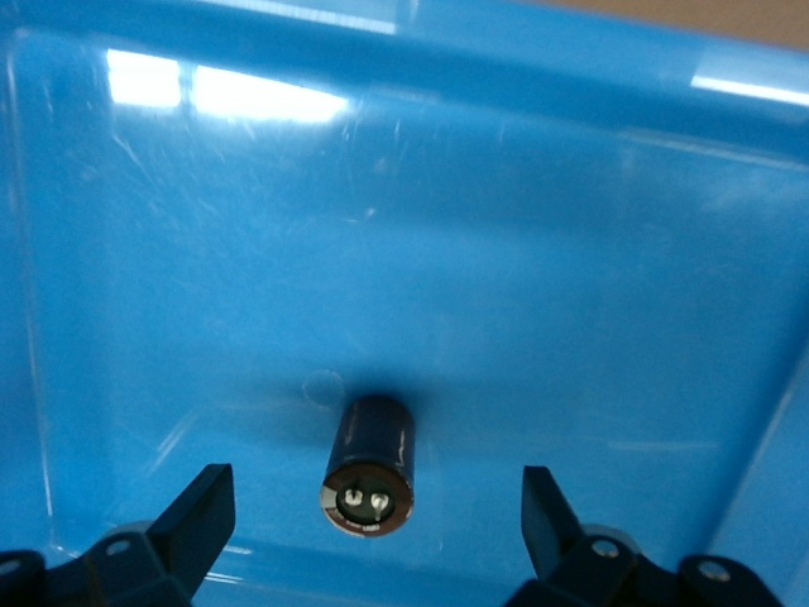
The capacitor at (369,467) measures 28 millimeters across.
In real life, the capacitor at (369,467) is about 49 millimeters long.
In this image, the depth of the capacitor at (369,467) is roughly 152 millimeters.
